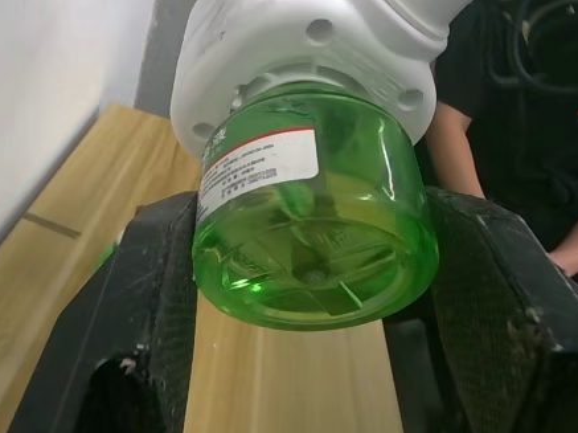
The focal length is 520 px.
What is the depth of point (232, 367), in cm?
32.9
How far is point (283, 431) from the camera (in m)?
0.301
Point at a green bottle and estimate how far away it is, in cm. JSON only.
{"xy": [314, 233], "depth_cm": 8.0}
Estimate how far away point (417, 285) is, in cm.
8.8
